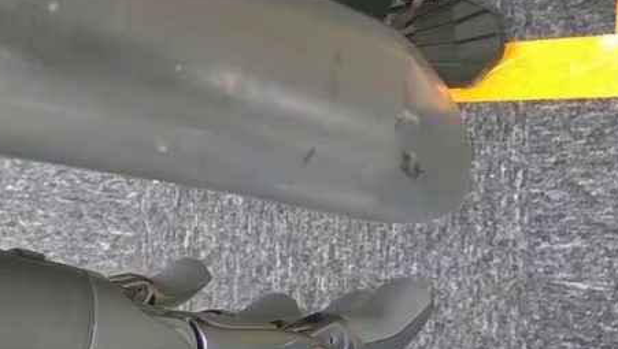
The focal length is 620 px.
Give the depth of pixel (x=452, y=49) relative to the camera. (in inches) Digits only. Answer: 24.5
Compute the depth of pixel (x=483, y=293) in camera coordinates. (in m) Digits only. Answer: 0.617
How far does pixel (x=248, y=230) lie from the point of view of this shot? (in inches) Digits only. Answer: 29.2
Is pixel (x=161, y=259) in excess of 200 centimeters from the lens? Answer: no
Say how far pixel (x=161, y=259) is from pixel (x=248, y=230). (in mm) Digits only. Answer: 141
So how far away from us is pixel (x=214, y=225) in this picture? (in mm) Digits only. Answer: 766
